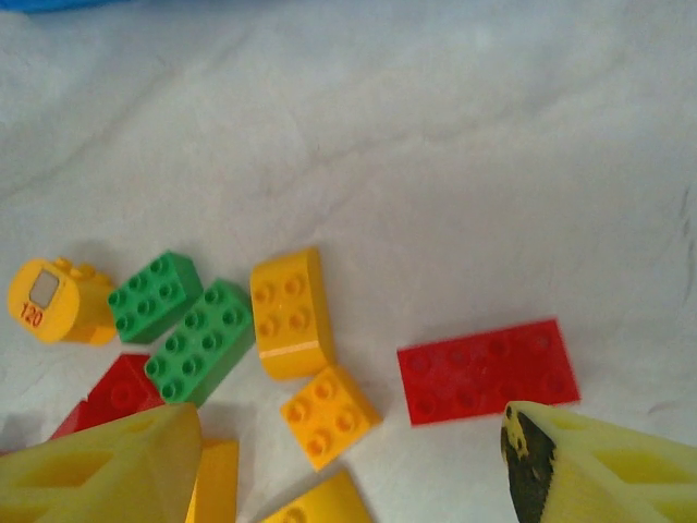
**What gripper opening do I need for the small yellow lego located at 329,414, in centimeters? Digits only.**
3.4

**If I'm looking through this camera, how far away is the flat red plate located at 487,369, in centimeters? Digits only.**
16.3

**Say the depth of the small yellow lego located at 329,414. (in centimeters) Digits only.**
18.3

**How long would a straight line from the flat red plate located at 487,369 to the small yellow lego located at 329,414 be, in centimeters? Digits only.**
6.8

